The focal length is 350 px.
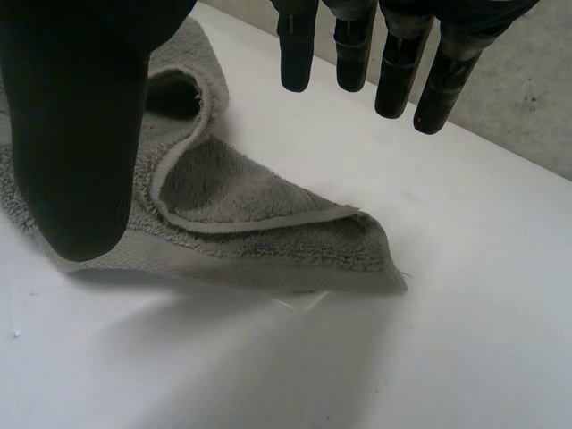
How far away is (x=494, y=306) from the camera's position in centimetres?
21.9

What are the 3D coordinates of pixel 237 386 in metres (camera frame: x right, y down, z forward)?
(-0.018, 0.067, 0.135)

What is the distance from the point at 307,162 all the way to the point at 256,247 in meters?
0.133

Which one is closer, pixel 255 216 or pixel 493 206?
pixel 255 216

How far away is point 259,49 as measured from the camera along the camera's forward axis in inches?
23.69

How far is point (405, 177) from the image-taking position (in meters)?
0.331

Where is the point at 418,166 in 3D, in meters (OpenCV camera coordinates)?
(0.141, -0.047, 0.365)

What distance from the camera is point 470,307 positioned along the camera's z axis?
21.1 cm

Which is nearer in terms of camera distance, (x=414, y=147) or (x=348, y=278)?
(x=348, y=278)

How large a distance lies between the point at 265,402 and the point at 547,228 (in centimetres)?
33.4

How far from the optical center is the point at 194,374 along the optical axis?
5.27 inches

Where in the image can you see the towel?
(260,210)

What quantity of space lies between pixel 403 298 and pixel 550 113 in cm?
47.4

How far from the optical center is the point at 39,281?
14.5cm

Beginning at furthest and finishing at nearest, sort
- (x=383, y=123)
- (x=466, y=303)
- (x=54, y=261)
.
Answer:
1. (x=383, y=123)
2. (x=466, y=303)
3. (x=54, y=261)

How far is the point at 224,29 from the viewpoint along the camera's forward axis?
0.665 meters

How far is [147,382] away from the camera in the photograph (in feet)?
0.416
